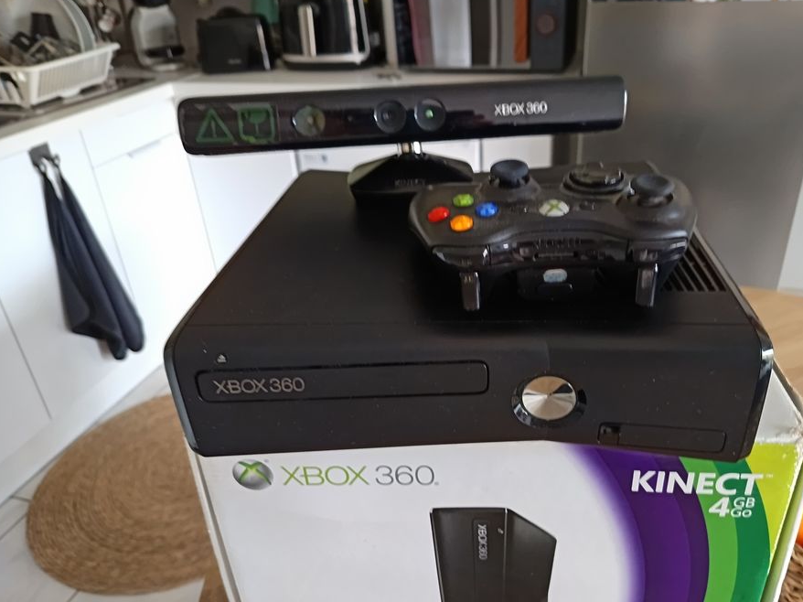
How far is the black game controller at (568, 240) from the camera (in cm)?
33.8
